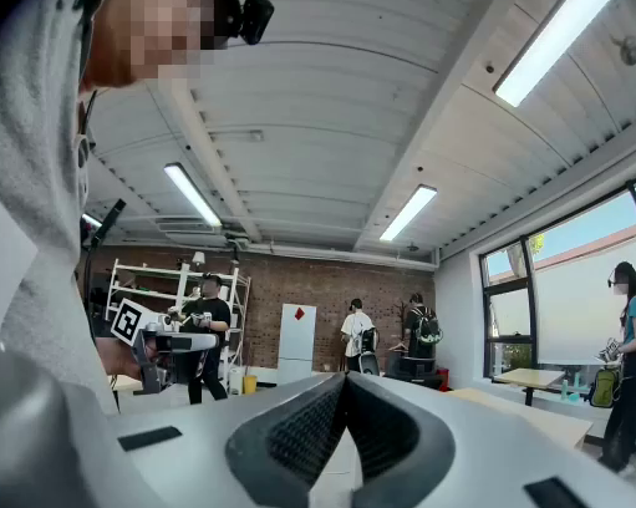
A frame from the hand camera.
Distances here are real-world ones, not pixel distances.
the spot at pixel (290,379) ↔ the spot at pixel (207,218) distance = 2.66 m
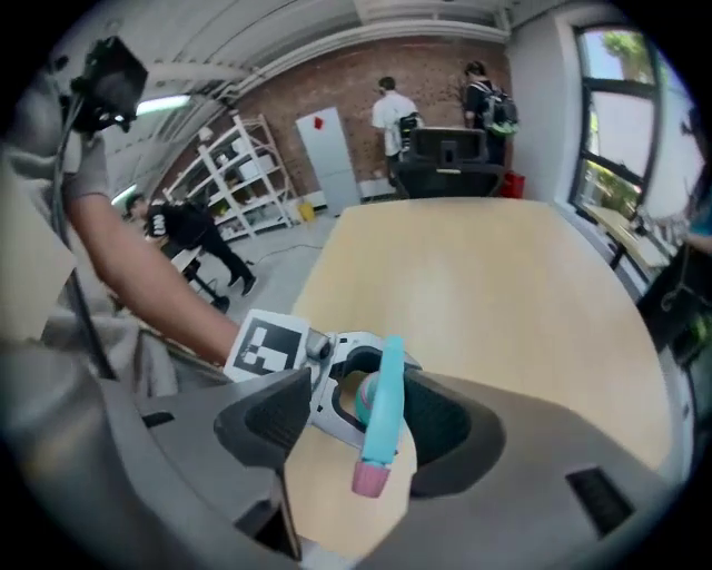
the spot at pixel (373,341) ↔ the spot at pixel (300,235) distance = 2.67 m
